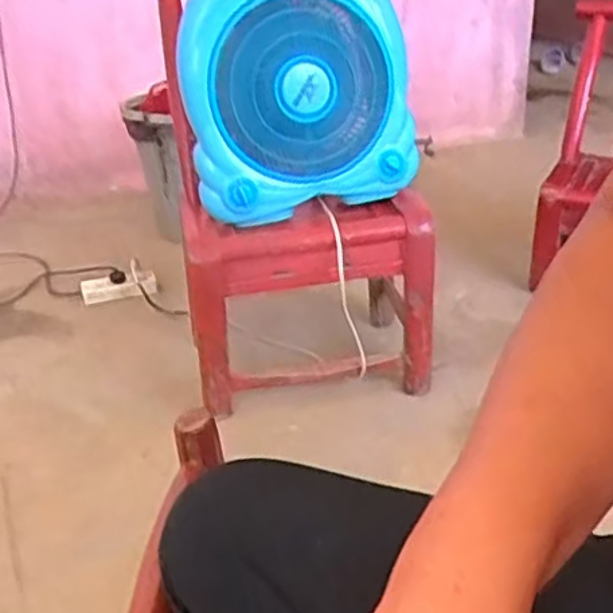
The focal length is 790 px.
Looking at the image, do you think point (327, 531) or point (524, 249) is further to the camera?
point (524, 249)

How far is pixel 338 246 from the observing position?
3.970 ft

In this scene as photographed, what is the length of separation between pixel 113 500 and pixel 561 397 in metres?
0.92

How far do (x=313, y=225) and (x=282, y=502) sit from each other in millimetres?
813

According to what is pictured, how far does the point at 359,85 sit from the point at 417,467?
58.7 centimetres

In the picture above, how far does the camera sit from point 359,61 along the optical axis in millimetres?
1216

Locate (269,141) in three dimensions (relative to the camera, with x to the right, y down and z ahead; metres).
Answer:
(-0.053, -0.241, 1.188)

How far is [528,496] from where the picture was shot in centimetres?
26.9

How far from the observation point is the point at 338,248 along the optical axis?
3.970 ft

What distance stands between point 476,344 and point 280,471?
1005mm

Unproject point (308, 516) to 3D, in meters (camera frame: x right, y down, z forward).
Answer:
(0.001, 0.124, 0.463)

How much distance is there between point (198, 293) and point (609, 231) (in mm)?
891

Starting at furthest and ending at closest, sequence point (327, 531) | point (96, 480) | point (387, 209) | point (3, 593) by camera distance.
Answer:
point (387, 209)
point (96, 480)
point (3, 593)
point (327, 531)

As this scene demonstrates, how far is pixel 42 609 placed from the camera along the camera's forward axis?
0.97m

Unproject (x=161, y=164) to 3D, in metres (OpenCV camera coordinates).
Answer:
(-0.314, -0.310, 1.790)

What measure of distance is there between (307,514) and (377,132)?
35.45 inches

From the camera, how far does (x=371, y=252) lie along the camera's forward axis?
1.23 meters

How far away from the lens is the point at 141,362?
1450mm

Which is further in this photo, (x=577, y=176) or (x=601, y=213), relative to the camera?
(x=577, y=176)

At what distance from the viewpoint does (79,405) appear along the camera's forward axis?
1357 millimetres

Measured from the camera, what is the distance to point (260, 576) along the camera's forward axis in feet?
1.40

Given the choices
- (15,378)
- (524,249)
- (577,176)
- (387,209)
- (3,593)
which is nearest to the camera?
(3,593)
